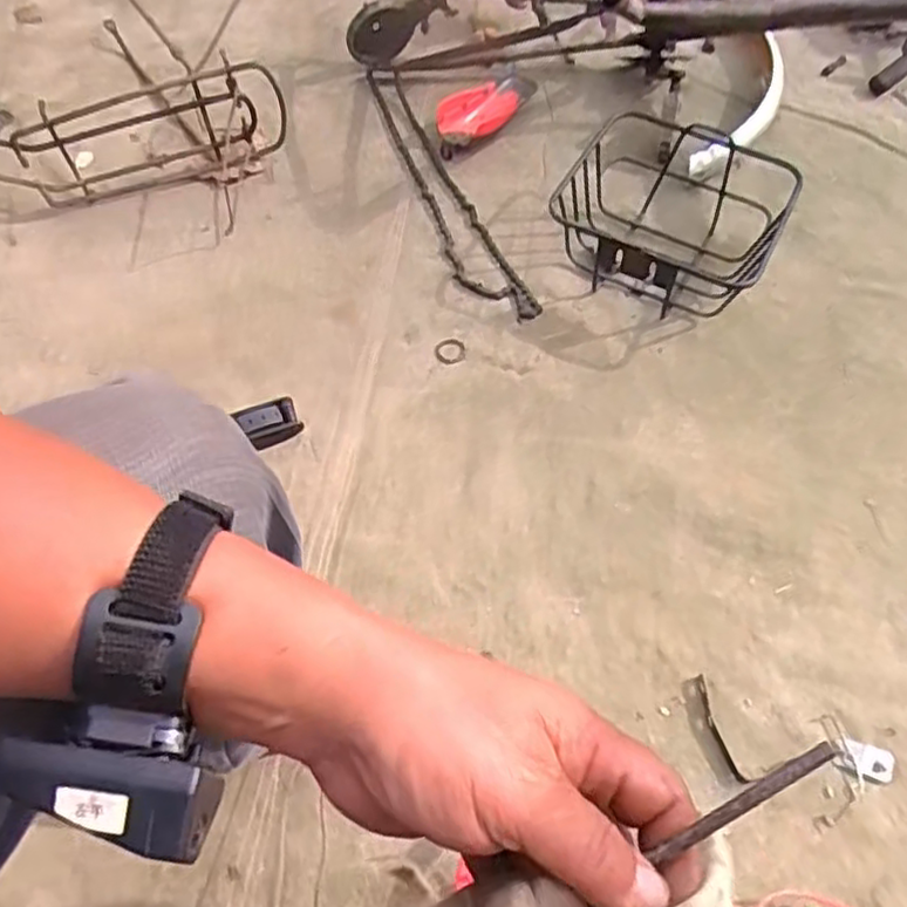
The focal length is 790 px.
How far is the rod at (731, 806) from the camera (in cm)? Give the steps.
Edge pixels: (650, 860), (833, 745)
Real span ~ 7.1 cm
Apparent span = sqrt((833 - 650)**2 + (860 - 745)**2) = 216 px
Distance = focal length * real span / apparent span = 790 * 7.1 / 216 = 26.0 cm
